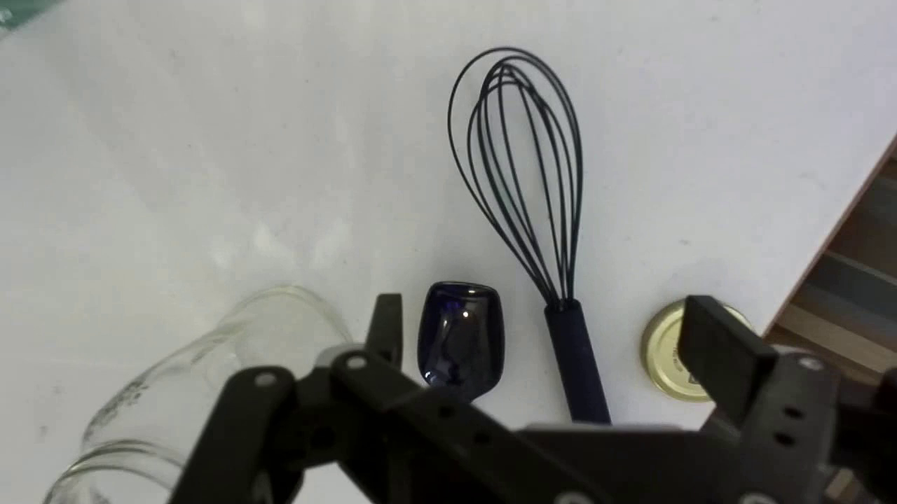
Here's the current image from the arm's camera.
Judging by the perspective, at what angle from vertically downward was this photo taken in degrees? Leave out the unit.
12
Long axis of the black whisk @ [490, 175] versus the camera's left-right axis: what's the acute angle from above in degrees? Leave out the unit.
71
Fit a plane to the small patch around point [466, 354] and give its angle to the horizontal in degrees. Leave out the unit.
9
